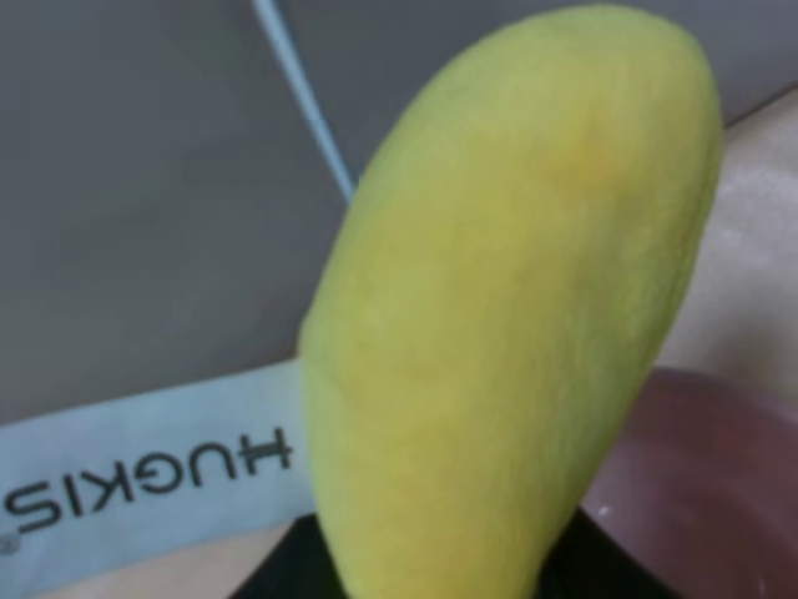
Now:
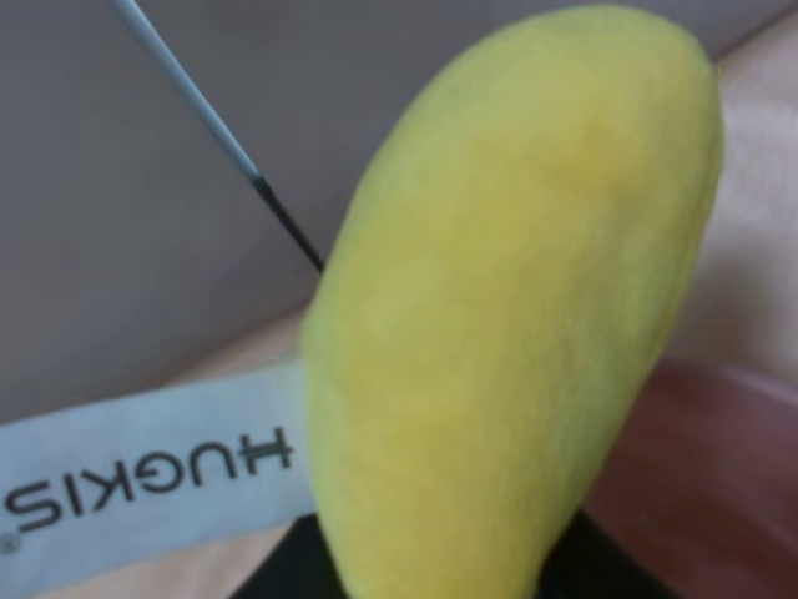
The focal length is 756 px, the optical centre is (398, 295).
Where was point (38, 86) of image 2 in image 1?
[208, 148]
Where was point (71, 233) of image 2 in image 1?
[209, 258]
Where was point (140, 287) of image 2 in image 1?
[252, 302]
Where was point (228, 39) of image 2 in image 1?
[348, 113]
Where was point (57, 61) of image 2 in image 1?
[225, 130]
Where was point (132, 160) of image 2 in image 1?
[265, 203]
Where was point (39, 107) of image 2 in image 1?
[205, 163]
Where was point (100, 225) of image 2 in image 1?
[232, 252]
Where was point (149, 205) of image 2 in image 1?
[271, 237]
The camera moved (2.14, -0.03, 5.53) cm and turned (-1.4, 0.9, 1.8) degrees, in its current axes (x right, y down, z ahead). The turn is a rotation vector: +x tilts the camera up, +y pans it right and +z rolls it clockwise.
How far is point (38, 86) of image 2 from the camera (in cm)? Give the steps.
In image 1: (208, 148)
Lens distortion: small
Without the rotation = (208, 148) rotated by (1.4, -0.9, -1.8) degrees = (189, 134)
Shift in x = 189 - 38 = 151 px
Pixels from centre = 189 - 398 = -209 px
Depth = (focal length * move right - pixels from centre * move ahead) / shift = (756 * 2.14 - (-209) * 5.53) / 151 = (1617.84 - (-1155.77)) / 151 = 2773.61 / 151 = 18.4 cm
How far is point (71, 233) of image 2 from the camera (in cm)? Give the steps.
In image 1: (209, 258)
Lens distortion: small
Without the rotation = (209, 258) rotated by (1.4, -0.9, -1.8) degrees = (195, 245)
Shift in x = 195 - 71 = 124 px
Pixels from centre = 195 - 398 = -203 px
Depth = (focal length * move right - pixels from centre * move ahead) / shift = (756 * 2.14 - (-203) * 5.53) / 124 = (1617.84 - (-1122.59)) / 124 = 2740.43 / 124 = 22.1 cm
